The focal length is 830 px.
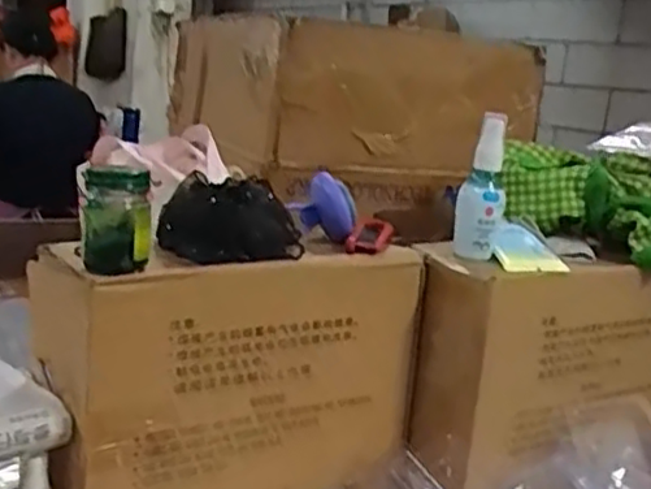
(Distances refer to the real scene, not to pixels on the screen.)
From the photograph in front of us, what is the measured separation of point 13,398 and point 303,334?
0.211 metres

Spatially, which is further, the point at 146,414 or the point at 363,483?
the point at 363,483

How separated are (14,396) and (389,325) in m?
0.288

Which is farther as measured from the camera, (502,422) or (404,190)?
(404,190)

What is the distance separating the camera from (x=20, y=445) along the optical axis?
1.799ft

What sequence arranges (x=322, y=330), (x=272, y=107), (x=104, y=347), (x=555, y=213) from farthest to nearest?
(x=272, y=107) → (x=555, y=213) → (x=322, y=330) → (x=104, y=347)

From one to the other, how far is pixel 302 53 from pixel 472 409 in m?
0.405

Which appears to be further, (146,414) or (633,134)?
(633,134)

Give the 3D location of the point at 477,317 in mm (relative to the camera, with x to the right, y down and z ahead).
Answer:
(124, 60, 671)

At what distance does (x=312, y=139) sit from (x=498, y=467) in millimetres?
445

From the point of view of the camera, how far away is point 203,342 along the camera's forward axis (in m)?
0.588

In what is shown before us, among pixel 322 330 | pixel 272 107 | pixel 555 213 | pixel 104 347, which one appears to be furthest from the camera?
pixel 272 107

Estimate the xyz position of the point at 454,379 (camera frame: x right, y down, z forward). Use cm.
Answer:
(10.7, 11.2, 68.6)

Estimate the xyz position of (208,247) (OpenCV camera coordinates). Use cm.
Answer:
(-8.7, 0.2, 61.4)

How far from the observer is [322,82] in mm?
898

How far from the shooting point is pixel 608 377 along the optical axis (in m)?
0.761

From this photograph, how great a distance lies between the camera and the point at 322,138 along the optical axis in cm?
98.0

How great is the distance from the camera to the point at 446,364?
0.694 metres

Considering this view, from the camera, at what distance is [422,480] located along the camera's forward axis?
2.139ft

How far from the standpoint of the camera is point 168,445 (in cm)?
59.1

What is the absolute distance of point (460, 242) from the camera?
70.3 centimetres

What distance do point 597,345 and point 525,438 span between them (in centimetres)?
10.9

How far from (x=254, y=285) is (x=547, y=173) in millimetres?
336
